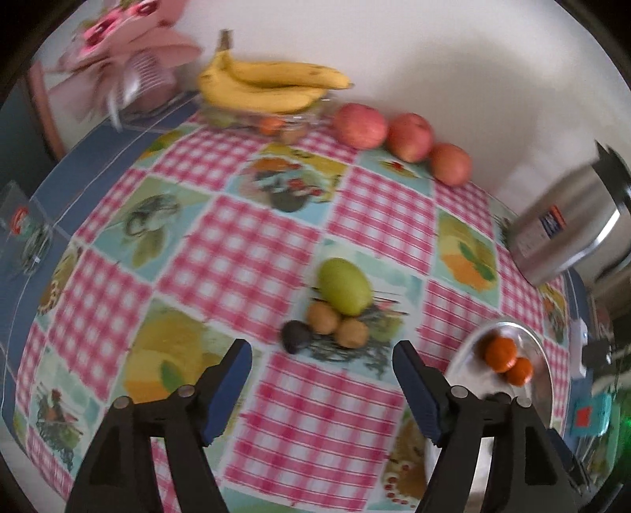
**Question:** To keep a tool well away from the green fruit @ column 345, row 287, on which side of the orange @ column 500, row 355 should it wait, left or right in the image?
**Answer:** right

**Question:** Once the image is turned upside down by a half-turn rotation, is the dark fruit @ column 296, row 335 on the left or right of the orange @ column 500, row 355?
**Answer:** right

